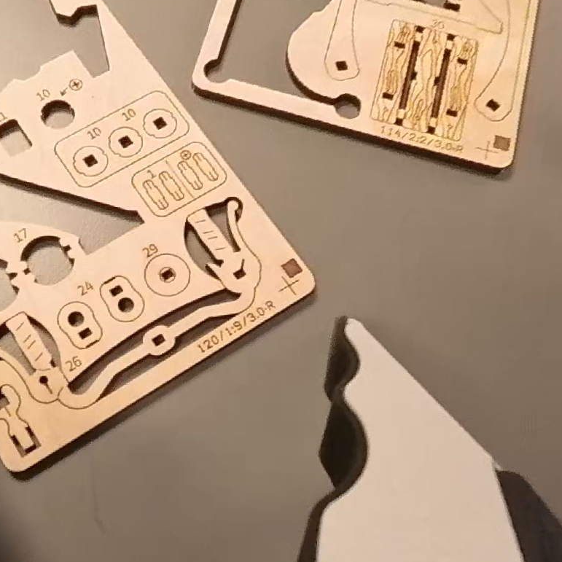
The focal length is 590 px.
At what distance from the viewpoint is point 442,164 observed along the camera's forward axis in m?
0.186

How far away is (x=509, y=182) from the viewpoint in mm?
188

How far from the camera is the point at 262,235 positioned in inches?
6.32

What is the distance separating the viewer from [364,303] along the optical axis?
0.534 ft

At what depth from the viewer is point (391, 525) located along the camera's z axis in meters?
0.080

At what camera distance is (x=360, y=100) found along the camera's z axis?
185 mm

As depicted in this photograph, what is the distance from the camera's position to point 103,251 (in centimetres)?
14.8

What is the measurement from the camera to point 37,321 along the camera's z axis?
0.448 ft
